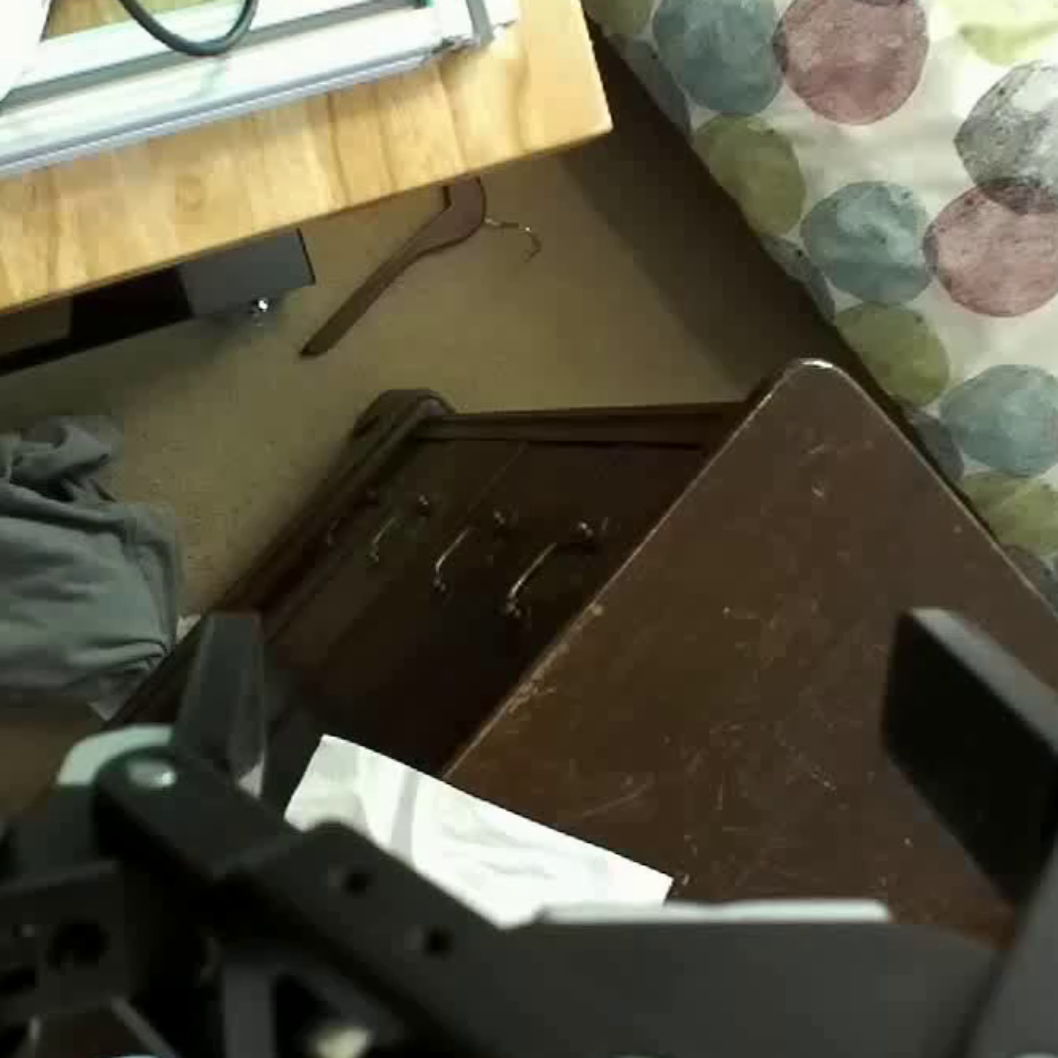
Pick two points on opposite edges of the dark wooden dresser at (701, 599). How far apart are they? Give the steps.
True size: about 26.9 cm
Opposite edges: (589, 839), (812, 362)
Size in the image = sqrt((812 - 589)^2 + (839 - 362)^2) = 527 px
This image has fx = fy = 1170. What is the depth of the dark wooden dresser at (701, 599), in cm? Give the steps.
Depth = focal length * true size / size in the image = 1170 * 26.9 / 527 = 59.7 cm
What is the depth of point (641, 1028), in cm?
7.5
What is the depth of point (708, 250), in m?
1.43
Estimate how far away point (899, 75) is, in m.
0.96
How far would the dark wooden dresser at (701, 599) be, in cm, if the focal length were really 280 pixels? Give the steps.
Depth = focal length * true size / size in the image = 280 * 26.9 / 527 = 14.3 cm
